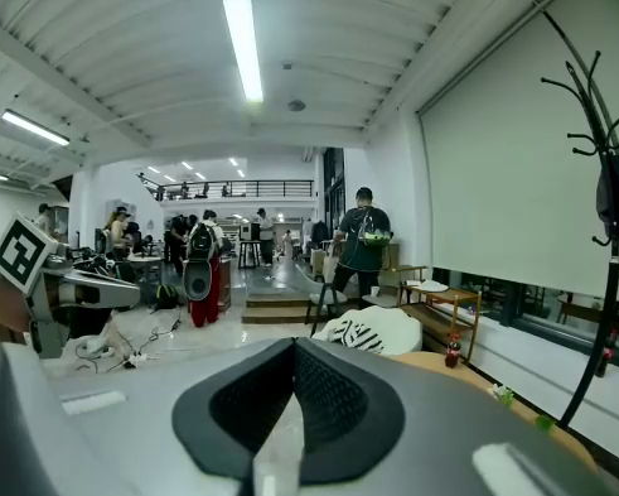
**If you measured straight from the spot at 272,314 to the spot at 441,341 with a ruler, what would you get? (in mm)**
approx. 1911 millimetres

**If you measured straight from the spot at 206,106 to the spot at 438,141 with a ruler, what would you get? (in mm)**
approx. 2989 millimetres

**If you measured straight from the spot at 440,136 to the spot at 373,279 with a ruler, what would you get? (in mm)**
approx. 1773 millimetres

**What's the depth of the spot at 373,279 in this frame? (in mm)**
approx. 2193 millimetres

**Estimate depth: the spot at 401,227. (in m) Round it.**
approx. 2.28 metres

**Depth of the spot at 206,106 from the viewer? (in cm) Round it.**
approx. 205 centimetres

